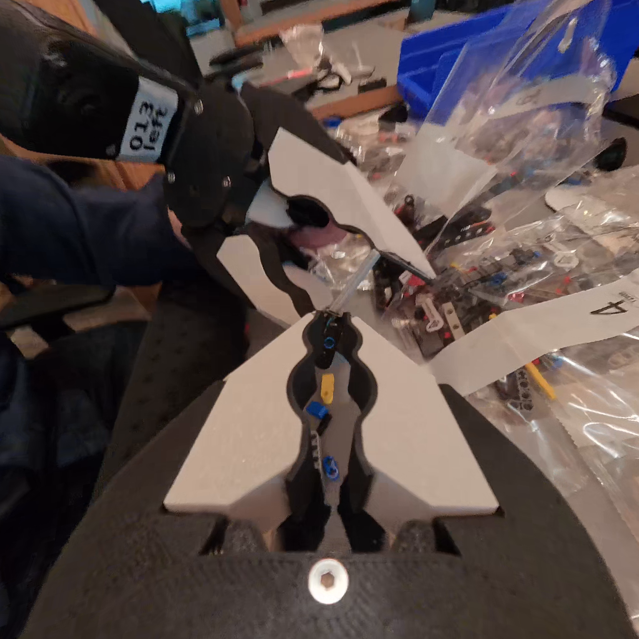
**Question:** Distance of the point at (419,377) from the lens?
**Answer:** 0.095 m

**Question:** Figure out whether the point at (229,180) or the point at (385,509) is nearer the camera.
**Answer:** The point at (385,509)

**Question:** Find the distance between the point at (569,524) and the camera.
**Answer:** 0.056 m

